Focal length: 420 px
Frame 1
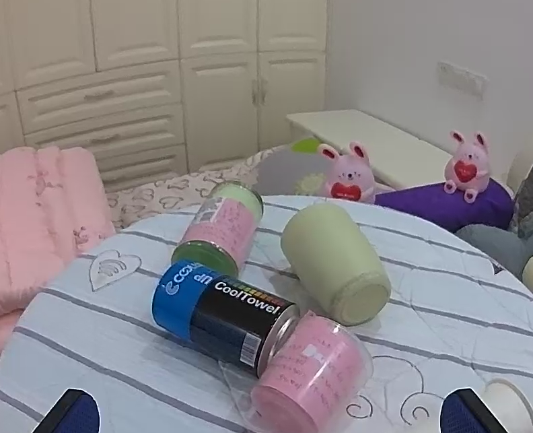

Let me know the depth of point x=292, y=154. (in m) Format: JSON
{"result_m": 1.49}
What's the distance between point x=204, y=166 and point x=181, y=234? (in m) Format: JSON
{"result_m": 1.72}
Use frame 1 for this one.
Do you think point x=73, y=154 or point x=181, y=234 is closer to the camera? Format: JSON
{"result": "point x=181, y=234"}
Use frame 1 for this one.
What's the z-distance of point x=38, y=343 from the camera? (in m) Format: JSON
{"result_m": 0.33}
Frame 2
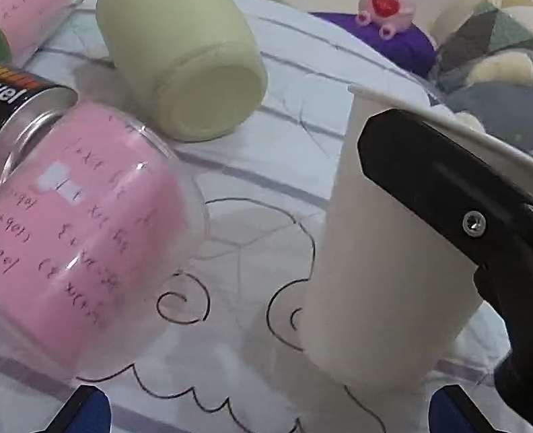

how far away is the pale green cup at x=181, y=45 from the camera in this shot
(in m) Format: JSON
{"result_m": 0.17}
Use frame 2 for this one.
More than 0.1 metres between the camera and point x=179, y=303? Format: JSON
{"result": true}
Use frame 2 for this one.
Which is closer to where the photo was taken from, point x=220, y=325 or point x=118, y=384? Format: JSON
{"result": "point x=118, y=384"}
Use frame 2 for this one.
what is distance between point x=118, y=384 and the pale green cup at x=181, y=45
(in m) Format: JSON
{"result_m": 0.14}
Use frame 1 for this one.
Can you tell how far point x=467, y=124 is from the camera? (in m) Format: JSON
{"result_m": 1.38}
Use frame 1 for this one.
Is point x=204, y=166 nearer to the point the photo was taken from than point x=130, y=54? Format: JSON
{"result": false}
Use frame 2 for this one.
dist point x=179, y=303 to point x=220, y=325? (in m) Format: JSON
{"result_m": 0.02}
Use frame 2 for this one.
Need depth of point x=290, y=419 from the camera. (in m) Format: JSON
{"result_m": 0.13}
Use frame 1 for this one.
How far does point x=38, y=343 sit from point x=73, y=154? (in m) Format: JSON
{"result_m": 1.26}
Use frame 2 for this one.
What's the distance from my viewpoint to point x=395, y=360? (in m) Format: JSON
{"result_m": 0.12}
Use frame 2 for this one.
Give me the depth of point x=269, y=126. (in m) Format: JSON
{"result_m": 0.23}
